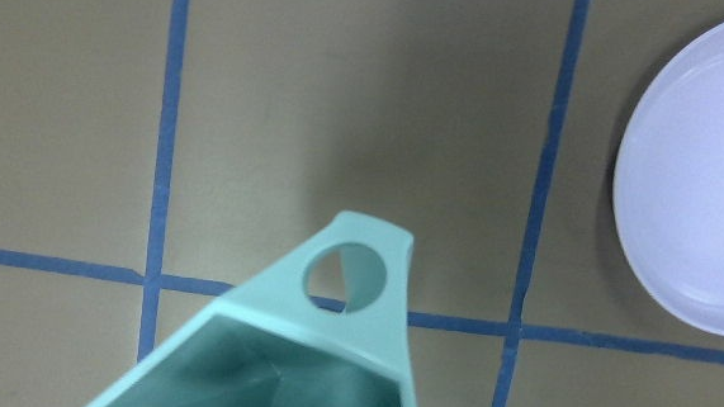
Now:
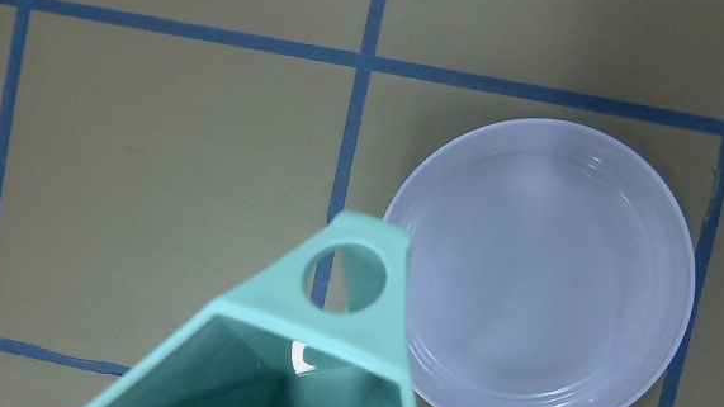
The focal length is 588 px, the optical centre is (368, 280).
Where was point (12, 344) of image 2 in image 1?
[199, 283]
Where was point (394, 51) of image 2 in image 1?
out of view
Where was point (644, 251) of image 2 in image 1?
out of view
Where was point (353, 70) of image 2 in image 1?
out of view
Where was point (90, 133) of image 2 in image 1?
[282, 39]
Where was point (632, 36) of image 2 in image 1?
out of view
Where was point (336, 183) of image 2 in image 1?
[557, 88]
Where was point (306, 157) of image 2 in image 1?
[525, 61]
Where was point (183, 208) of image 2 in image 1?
[391, 122]
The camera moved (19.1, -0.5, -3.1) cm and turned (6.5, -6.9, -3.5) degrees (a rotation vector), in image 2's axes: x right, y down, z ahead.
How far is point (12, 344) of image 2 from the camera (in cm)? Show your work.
Same point in image 1: (199, 283)
Lens distortion: small
Corrected for the turn = (199, 283) rotated by (-6.5, 6.9, 3.5) degrees = (271, 341)
Disparity in x = 271 - 12 = 259 px
Pixels from centre = 271 - 368 = -97 px
Depth = (focal length × move right - pixels from centre × move ahead) / disparity = (588 × 19.1 - (-97) × (-3.1)) / 259 = (11230.8 - 300.7) / 259 = 10930.1 / 259 = 42.2 cm
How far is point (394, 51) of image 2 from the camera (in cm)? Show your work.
Same point in image 1: out of view, so can't triangulate
Depth by eye ≈ 38.6 cm
